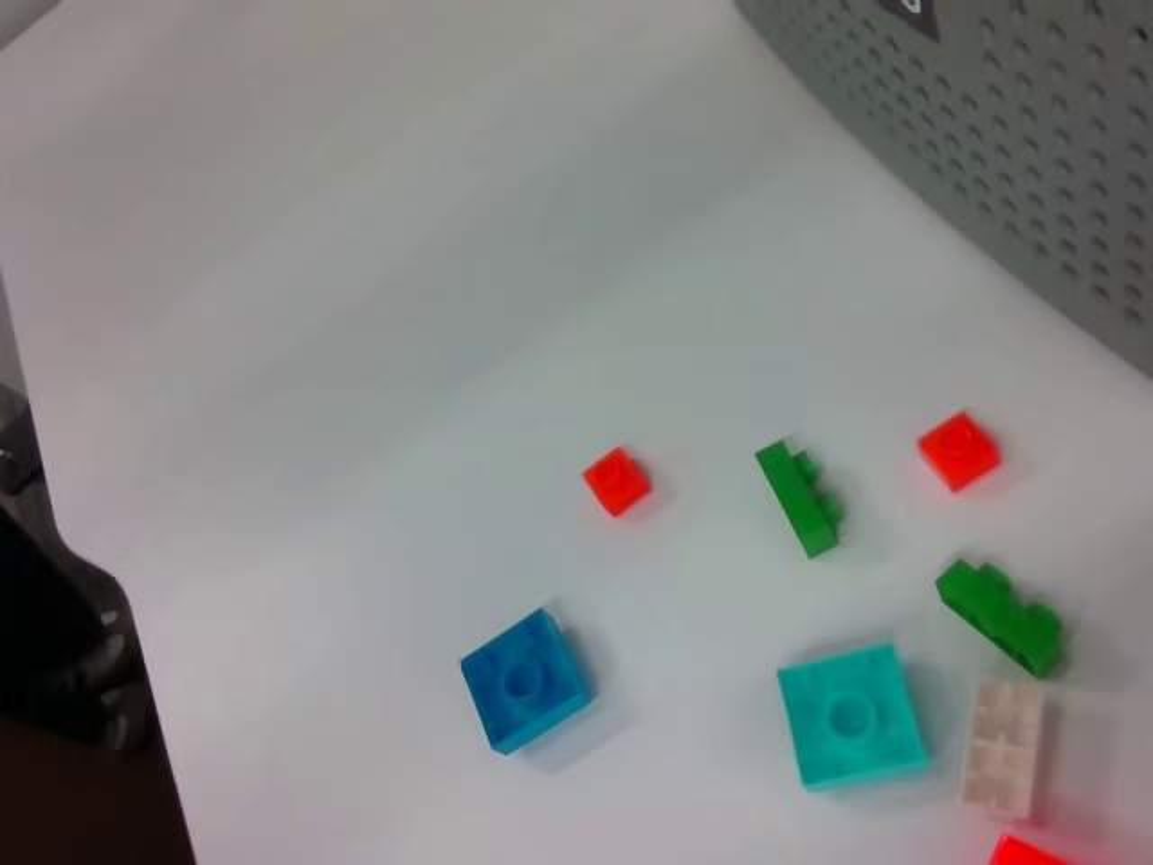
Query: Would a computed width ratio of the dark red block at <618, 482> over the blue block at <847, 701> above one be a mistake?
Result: Yes
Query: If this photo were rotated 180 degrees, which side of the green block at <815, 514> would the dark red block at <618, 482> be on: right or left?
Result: Right
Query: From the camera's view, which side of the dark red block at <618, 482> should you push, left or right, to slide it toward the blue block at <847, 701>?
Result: Left
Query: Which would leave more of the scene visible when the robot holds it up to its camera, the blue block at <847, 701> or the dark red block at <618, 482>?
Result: The dark red block
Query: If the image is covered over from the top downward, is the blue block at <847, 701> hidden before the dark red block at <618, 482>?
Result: No
